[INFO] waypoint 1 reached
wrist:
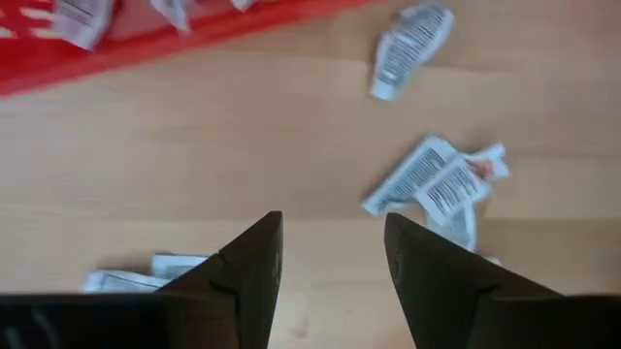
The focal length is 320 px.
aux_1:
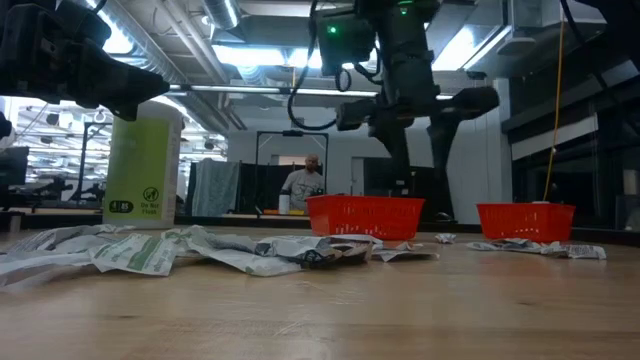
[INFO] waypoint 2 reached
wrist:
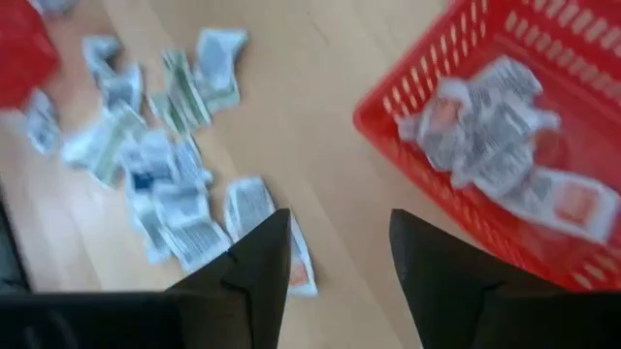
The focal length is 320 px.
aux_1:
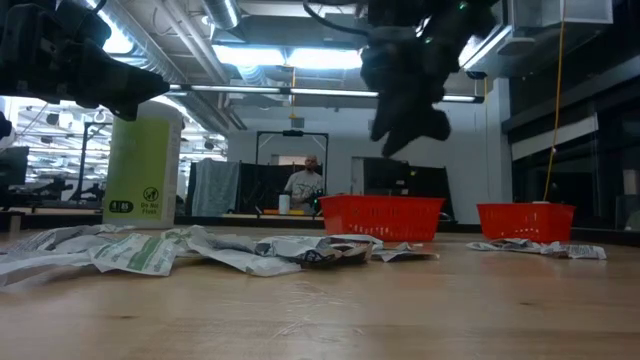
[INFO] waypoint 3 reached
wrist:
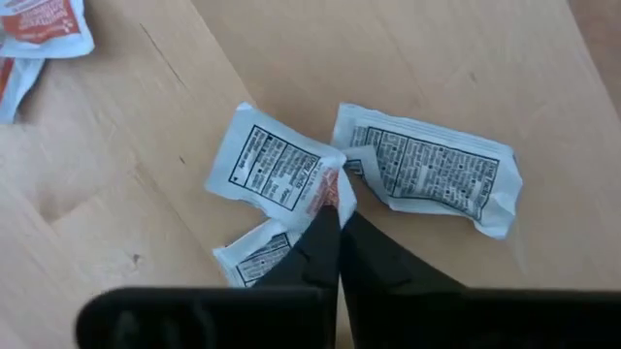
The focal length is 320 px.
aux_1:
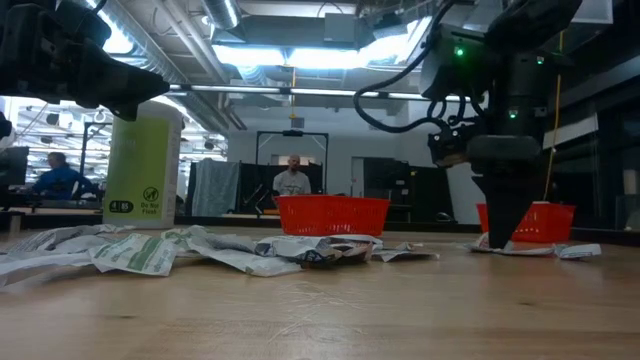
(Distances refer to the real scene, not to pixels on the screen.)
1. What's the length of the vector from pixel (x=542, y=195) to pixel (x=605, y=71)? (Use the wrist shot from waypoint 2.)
approximately 7.6cm
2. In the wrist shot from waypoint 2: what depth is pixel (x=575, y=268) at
approximately 17.4cm
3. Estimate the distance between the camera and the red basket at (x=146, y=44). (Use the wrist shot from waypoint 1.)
approximately 15.3cm
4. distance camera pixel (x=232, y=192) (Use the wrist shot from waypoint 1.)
approximately 18.6cm
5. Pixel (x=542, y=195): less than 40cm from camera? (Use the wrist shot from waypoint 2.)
yes
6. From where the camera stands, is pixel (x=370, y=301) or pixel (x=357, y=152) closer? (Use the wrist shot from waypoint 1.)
pixel (x=357, y=152)
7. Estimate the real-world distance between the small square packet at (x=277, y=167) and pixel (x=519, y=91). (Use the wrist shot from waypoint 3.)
approximately 7.5cm
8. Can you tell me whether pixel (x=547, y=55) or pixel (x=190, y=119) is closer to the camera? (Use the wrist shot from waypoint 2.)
pixel (x=547, y=55)
